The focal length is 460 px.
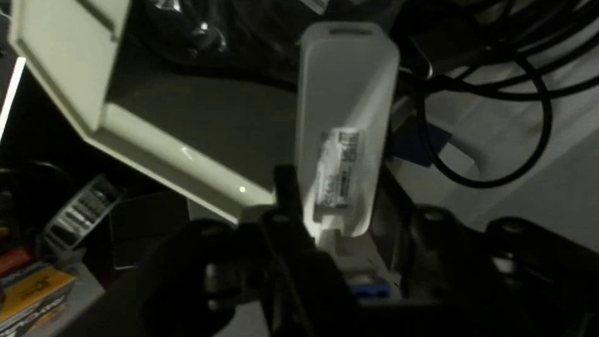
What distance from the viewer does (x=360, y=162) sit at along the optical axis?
0.500 ft

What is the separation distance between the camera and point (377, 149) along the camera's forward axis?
0.495 feet

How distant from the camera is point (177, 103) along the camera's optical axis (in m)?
0.203

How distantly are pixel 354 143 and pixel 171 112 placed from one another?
0.089m

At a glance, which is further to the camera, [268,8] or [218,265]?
[268,8]

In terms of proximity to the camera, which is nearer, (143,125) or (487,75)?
(143,125)

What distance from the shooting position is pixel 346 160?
151 mm

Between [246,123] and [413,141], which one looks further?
[413,141]

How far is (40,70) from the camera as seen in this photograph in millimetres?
188

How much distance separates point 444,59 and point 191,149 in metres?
0.166

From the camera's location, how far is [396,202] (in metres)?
0.143

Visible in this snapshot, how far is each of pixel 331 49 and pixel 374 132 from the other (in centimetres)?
3.1

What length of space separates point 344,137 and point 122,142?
0.326ft

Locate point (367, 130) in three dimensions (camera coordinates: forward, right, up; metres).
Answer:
(0.148, 0.021, 0.012)

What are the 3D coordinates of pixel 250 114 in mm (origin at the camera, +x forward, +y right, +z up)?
(221, -24, 26)

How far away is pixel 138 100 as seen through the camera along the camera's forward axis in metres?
0.192

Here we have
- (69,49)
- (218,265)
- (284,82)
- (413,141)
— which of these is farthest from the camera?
(413,141)

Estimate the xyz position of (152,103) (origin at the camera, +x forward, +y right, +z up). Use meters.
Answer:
(0.195, -0.064, 0.028)

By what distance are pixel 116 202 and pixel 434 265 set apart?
242 mm

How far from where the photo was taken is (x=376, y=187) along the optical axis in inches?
6.18

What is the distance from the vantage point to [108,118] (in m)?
0.188

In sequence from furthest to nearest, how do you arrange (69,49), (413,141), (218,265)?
1. (413,141)
2. (69,49)
3. (218,265)

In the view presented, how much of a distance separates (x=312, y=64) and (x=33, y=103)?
0.176 metres
